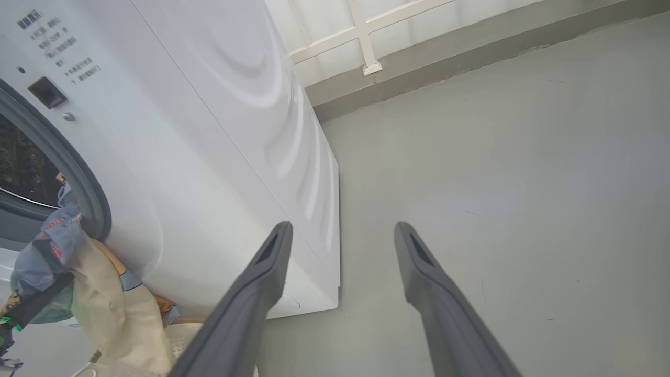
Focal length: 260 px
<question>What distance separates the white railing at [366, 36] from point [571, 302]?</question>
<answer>32.2 in.</answer>
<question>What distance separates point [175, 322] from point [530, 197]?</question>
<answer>23.9 in.</answer>
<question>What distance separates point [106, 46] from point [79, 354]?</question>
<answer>31.2 in.</answer>
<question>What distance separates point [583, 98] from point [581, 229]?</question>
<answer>13.9 in.</answer>
